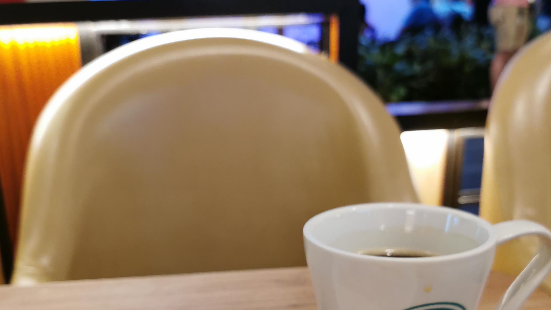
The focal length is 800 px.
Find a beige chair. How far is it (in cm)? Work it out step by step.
Location: (199, 158)
Edges: (23, 199), (389, 117)
Apparent size = sqrt((389 - 23)**2 + (199 - 117)**2) = 375 px
Actual size ~ 41.0 cm
Depth = focal length * actual size / apparent size = 800 * 41.0 / 375 = 87.5 cm
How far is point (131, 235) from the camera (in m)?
0.882
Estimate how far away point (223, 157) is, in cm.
88.3
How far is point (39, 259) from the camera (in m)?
0.813
